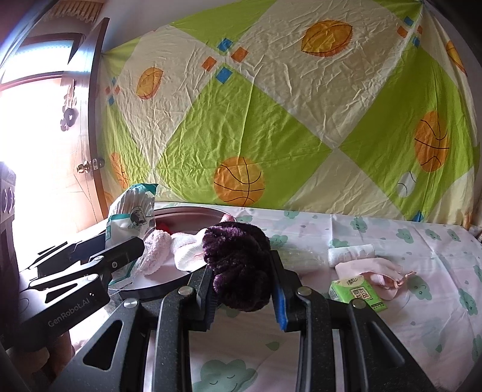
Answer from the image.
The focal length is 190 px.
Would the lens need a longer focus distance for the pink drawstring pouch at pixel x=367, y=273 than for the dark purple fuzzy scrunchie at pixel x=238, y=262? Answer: Yes.
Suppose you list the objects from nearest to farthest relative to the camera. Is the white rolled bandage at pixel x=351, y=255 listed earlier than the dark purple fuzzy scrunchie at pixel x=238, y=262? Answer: No.
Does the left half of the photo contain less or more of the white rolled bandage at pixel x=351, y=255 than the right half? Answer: Less.
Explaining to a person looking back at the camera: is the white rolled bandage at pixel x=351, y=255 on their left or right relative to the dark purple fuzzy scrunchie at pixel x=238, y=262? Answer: Left.
